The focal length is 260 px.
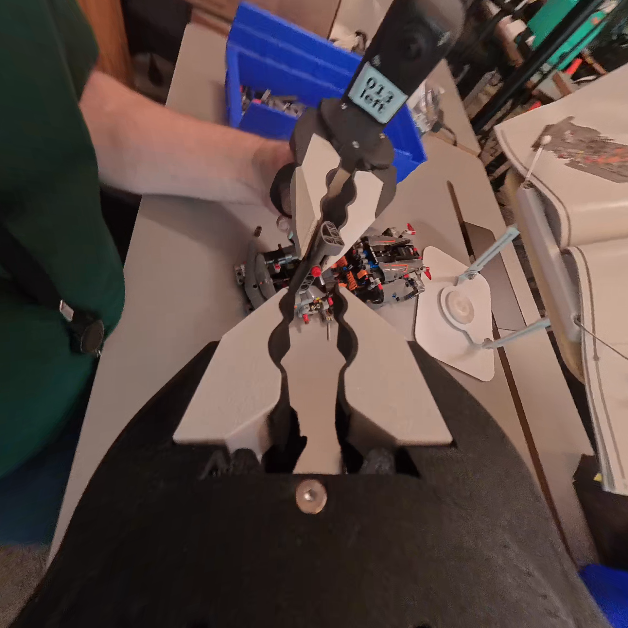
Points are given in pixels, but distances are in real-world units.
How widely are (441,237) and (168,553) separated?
1.972ft

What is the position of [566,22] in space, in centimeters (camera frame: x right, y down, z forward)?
(65.7, -75.9, 68.6)

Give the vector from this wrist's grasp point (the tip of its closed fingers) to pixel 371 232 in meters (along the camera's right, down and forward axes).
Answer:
(0.101, -0.128, 0.309)

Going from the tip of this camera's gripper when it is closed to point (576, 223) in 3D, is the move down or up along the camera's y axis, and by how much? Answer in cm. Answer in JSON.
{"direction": "up", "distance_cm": 8.3}

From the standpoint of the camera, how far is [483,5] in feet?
6.68

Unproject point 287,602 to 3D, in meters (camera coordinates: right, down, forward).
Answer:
(-0.004, 0.042, 0.038)

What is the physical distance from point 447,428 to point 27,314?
10.08 inches

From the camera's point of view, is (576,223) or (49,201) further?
(576,223)

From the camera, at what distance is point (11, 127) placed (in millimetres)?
143

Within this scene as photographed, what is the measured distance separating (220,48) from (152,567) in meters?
0.69

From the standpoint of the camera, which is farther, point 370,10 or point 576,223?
point 370,10

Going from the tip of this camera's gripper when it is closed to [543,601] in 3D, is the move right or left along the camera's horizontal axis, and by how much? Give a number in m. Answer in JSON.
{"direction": "right", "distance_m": 0.033}

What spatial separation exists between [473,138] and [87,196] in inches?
37.18

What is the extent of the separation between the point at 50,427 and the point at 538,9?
3737 mm

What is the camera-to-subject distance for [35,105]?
152 millimetres

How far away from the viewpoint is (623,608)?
290 millimetres

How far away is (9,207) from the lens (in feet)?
0.50

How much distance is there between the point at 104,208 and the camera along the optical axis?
0.35 m

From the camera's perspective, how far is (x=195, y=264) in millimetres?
318

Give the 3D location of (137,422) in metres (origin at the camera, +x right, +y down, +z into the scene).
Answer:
(-0.044, 0.027, 0.066)

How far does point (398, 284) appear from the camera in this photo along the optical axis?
1.223ft

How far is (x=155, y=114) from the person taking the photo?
0.903 ft

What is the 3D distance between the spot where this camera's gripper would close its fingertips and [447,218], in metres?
0.55

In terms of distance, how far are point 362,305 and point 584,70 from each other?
503.5cm

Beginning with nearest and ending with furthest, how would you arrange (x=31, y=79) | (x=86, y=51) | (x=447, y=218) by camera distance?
(x=31, y=79)
(x=86, y=51)
(x=447, y=218)

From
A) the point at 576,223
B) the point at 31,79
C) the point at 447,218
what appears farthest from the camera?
the point at 447,218

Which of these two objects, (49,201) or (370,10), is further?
(370,10)
